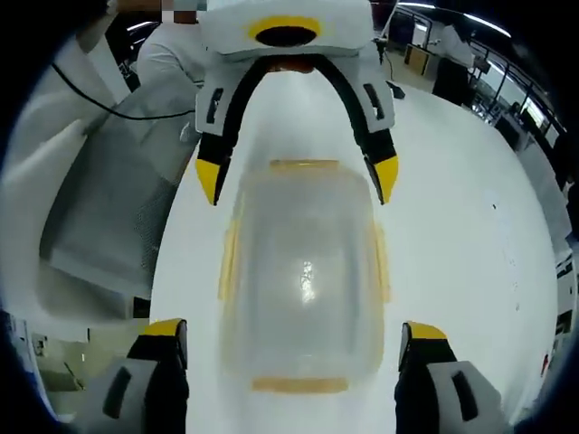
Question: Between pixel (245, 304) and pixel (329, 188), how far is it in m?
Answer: Approximately 0.172 m

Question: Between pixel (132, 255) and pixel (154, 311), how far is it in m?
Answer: Approximately 0.084 m

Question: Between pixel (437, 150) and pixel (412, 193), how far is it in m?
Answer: Approximately 0.165 m

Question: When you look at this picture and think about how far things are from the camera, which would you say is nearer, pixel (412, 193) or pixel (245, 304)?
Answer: Pixel (245, 304)

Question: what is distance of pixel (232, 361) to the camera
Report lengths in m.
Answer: Approximately 0.159 m

